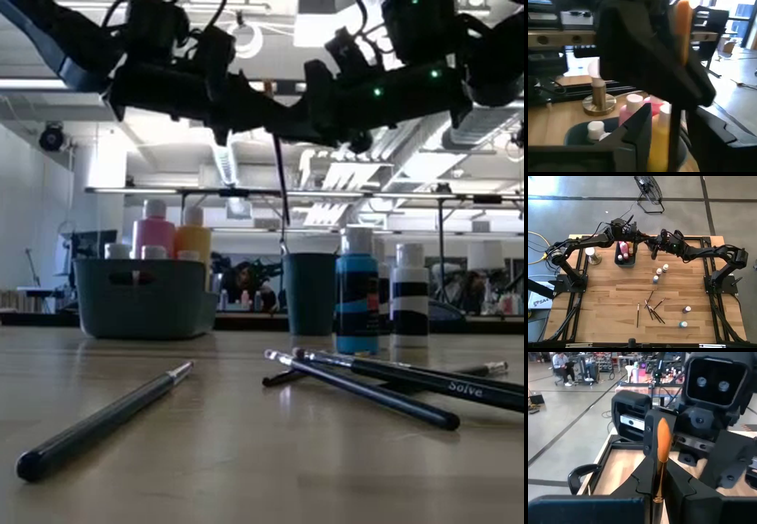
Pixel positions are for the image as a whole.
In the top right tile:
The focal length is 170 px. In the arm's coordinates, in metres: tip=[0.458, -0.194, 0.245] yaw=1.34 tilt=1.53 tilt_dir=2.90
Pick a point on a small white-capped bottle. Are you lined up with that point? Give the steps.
Small white-capped bottle: at (595, 127)
Going straight down, the gripper lands at: (671, 108)
Offset right in the picture ~ -0.104 m
Offset up in the picture ~ 0.141 m (as if seen from straight overhead; perspective puts the point's pixel below the landing spot)
Picture right, in the arm's axes = (cos(yaw), sin(yaw)) = (cos(1.34), sin(1.34)) = (0.229, 0.973)
Picture up, in the arm's axes = (-sin(yaw), cos(yaw)) = (-0.973, 0.229)
Move = offset right * picture right + offset up * picture up = -0.104 * (0.229, 0.973) + 0.141 * (-0.973, 0.229) = (-0.161, -0.069) m
Goal = tip + move = (0.458, -0.194) + (-0.161, -0.069) = (0.297, -0.263) m
Length of the move = sqrt((-0.161)**2 + (-0.069)**2) = 0.175 m
Lined up (within 0.02 m)? 0.175 >= 0.02, so no
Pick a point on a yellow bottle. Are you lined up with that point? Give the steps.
Yellow bottle: at (659, 136)
Going straight down, the gripper lands at: (671, 108)
Offset right in the picture ~ 0.005 m (as if seen from straight overhead; perspective puts the point's pixel left of the landing spot)
Offset up in the picture ~ 0.105 m (as if seen from straight overhead; perspective puts the point's pixel below the landing spot)
Picture right, in the arm's axes = (cos(yaw), sin(yaw)) = (cos(1.34), sin(1.34)) = (0.229, 0.973)
Picture up, in the arm's axes = (-sin(yaw), cos(yaw)) = (-0.973, 0.229)
Move = offset right * picture right + offset up * picture up = 0.005 * (0.229, 0.973) + 0.105 * (-0.973, 0.229) = (-0.101, 0.029) m
Goal = tip + move = (0.458, -0.194) + (-0.101, 0.029) = (0.357, -0.165) m
Length of the move = sqrt((-0.101)**2 + 0.029**2) = 0.105 m
Lined up (within 0.02 m)? 0.105 >= 0.02, so no
